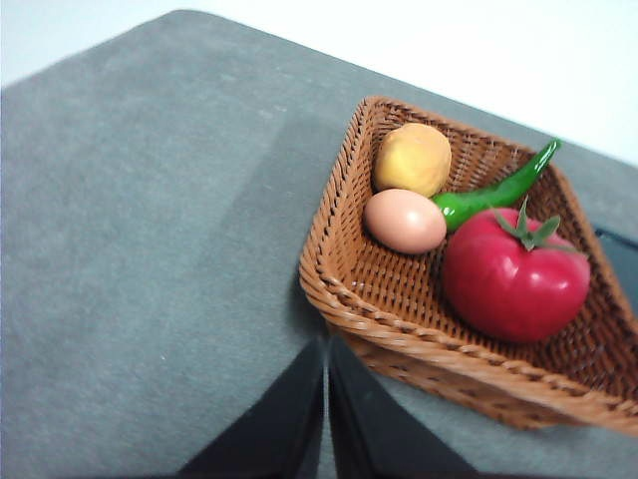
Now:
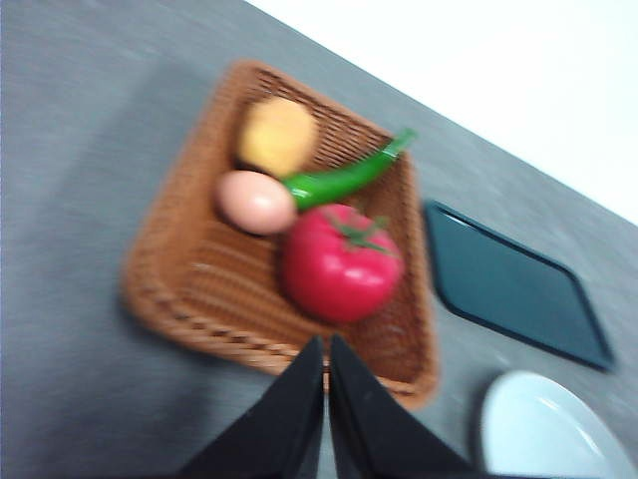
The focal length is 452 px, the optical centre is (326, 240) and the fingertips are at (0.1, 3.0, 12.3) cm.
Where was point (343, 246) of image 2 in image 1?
[516, 247]
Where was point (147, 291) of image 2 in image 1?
[329, 284]
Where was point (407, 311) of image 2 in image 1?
[609, 325]
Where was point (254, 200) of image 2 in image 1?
[406, 214]
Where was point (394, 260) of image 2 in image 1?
[580, 261]
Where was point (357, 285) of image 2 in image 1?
[543, 289]
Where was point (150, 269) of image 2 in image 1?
[324, 268]
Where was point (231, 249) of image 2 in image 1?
[384, 269]
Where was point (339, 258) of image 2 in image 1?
[515, 260]
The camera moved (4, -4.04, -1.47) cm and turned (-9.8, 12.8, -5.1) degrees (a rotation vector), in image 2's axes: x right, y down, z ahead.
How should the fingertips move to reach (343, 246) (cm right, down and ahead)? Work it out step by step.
Match in image 1: (516, 247)
Lens distortion: small
Without the rotation = (516, 247) rotated by (9.8, -12.8, 5.1) degrees = (409, 183)
Parallax in x = 409 - 343 = 66 px
Pixels from centre = 409 - 326 = 83 px
Depth = (focal length × move right - pixels from centre × move ahead) / parallax = (452 × 4 - 83 × (-1.47)) / 66 = (1808 - (-122.01)) / 66 = 1930.01 / 66 = 29.2 cm
Right of the camera = (x - centre x) × depth / focal length = (343 - 326) × 29.2 / 452 = 1.1 cm
Down from the camera = (y - centre y) × depth / focal length = (246 - 240) × 29.2 / 452 = 0.4 cm
From the fingertips = (right, down, depth) - fingertips = (1.1, 0.4, 29.2) - (0.1, 3.0, 12.3) = (1.0, -2.6, 16.9) cm
If I closed now, would that point be between the fingertips? no
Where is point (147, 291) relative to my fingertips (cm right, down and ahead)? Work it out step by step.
Match in image 1: (329, 284)
Lens distortion: small
Without the rotation = (329, 284) rotated by (9.8, -12.8, 5.1) degrees = (226, 202)
Parallax in y = 202 - 291 = -89 px
Pixels from centre = 202 - 240 = -38 px
Depth = (focal length × move down - pixels from centre × move ahead) / parallax = (452 × (-4.04) - (-38) × (-1.47)) / (-89) = (-1826.08 - 55.86) / (-89) = -1881.94 / (-89) = 21.1 cm
Right of the camera = (x - centre x) × depth / focal length = (147 - 326) × 21.1 / 452 = -8.4 cm
Down from the camera = (y - centre y) × depth / focal length = (291 - 240) × 21.1 / 452 = 2.4 cm
From the fingertips = (right, down, depth) - fingertips = (-8.4, 2.4, 21.1) - (0.1, 3.0, 12.3) = (-8.5, -0.6, 8.8) cm
If I closed now, would that point be between the fingertips? no
